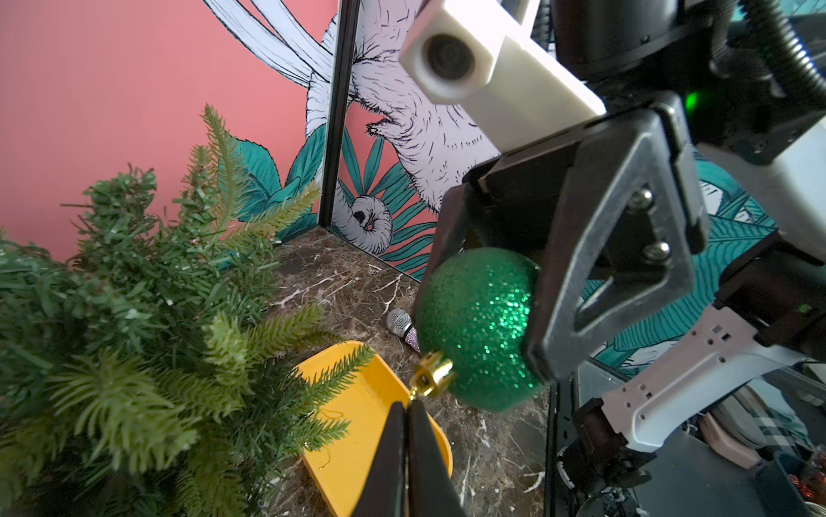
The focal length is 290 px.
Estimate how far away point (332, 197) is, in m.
0.905
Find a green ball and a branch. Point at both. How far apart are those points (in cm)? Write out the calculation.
Green ball: pixel (474, 304), depth: about 9.1 cm
Branch: pixel (251, 33), depth: about 53.6 cm
Difference across the image: about 50.0 cm
Depth difference = 53.6 - 9.1 = 44.5 cm
Straight-line distance = sqrt(difference across the image^2 + depth difference^2) = sqrt(50.0^2 + 44.5^2) = 66.9 cm
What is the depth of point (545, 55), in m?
0.111
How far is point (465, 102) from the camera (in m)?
0.132
